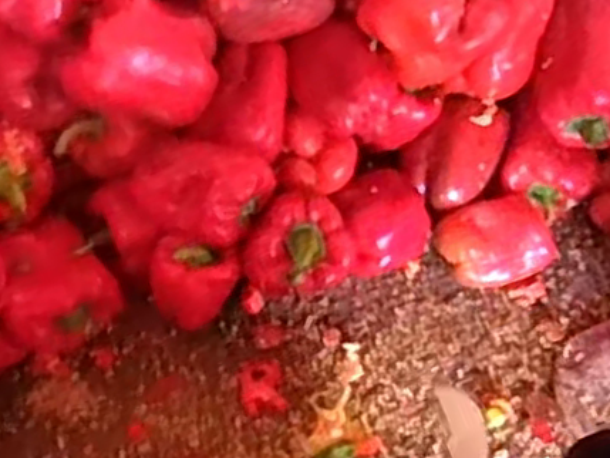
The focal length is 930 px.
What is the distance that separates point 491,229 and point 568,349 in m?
0.12

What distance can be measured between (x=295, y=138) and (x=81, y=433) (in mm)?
298

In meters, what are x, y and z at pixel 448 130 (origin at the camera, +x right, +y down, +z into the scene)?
(0.126, -0.086, 0.810)

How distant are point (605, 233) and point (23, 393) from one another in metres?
0.53

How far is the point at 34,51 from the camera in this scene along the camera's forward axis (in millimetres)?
724

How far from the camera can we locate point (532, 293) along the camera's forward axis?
0.81 meters

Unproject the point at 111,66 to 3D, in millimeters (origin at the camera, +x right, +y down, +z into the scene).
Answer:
(-140, -118, 673)

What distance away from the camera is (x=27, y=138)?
0.76 m

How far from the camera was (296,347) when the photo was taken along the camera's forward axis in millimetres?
786

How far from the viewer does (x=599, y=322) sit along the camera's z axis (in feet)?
2.62

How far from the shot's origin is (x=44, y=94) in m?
0.74

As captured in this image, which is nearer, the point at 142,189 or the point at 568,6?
the point at 142,189

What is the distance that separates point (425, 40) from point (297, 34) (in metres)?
0.11

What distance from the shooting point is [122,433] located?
756mm

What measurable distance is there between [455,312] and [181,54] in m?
0.32

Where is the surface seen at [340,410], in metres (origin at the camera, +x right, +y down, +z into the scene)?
(0.028, 0.145, 0.739)

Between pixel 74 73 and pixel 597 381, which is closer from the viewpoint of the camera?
pixel 74 73

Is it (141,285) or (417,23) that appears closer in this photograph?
(417,23)

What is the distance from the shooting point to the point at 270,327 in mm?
794

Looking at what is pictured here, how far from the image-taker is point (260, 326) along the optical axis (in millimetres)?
795

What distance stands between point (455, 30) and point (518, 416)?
1.045 feet
